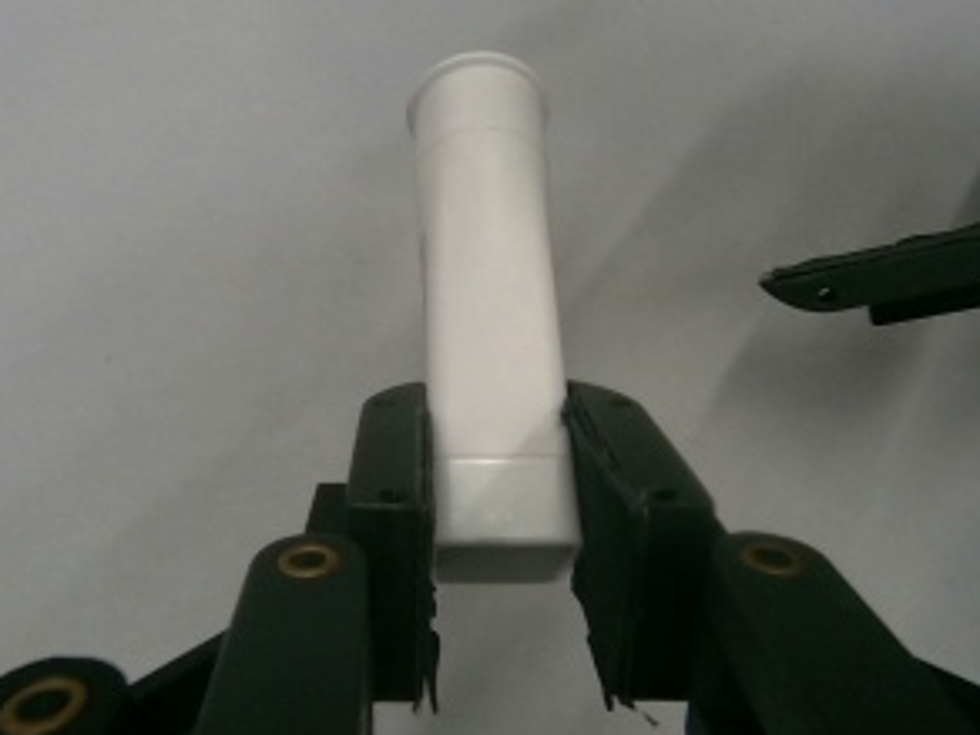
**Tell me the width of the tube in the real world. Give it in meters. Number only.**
0.016

